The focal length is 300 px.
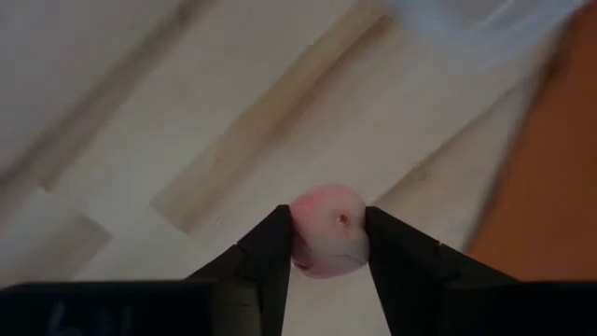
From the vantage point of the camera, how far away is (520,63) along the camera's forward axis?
15.4 cm

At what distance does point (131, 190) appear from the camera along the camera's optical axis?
155 millimetres

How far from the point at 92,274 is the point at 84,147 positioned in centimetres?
7.8

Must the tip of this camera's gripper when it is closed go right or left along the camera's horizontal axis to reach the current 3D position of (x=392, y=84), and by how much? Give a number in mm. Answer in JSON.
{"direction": "right", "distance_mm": 36}

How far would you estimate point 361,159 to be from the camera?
0.164m

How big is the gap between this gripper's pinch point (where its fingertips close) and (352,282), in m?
0.107

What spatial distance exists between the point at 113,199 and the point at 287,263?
0.114 m

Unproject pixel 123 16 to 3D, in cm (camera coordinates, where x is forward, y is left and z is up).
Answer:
(12.4, 7.4, 6.4)

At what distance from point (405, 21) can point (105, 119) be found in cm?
14.6

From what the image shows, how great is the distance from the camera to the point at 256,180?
0.161 metres

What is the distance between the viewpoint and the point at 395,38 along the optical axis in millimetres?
141

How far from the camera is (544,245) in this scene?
20.2 cm

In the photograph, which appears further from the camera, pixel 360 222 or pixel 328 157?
pixel 328 157

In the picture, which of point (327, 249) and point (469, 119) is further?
point (469, 119)

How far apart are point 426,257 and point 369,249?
3.0 cm

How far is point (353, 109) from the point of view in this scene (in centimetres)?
15.3

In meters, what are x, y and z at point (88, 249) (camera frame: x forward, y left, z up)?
(0.165, 0.117, -0.043)

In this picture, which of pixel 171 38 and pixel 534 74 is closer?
pixel 171 38

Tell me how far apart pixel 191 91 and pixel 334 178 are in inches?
3.35

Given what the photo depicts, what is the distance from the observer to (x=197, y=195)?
160 mm

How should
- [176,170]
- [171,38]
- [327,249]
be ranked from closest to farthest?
1. [327,249]
2. [171,38]
3. [176,170]

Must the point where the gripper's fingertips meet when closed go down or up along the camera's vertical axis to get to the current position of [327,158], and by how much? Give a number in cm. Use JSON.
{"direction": "up", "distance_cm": 2.6}

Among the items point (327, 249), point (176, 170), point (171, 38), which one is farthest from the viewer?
point (176, 170)

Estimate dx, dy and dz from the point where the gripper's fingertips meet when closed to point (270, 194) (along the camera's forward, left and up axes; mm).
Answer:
(56, 26, 6)

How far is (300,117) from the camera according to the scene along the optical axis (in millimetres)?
151

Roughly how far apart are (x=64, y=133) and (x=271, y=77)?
10.0 centimetres

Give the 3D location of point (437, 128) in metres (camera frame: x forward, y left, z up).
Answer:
(0.162, -0.074, 0.023)
